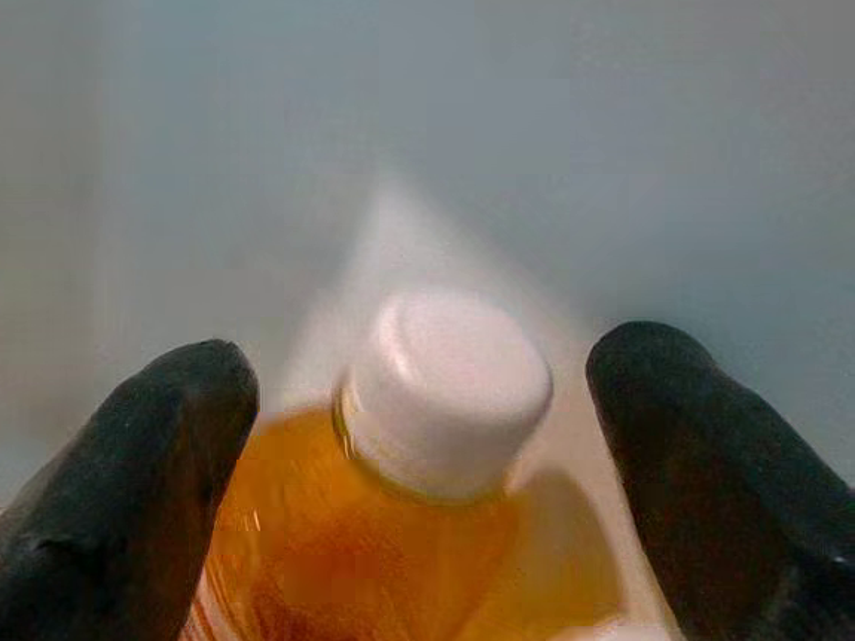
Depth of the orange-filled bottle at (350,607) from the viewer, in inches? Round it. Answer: Around 3 inches.
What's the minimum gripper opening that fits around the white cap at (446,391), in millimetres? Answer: That'd be about 28 millimetres.
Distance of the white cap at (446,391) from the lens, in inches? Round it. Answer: The depth is 3 inches.
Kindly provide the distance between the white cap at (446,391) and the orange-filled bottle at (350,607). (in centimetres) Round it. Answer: Estimated: 4 centimetres.
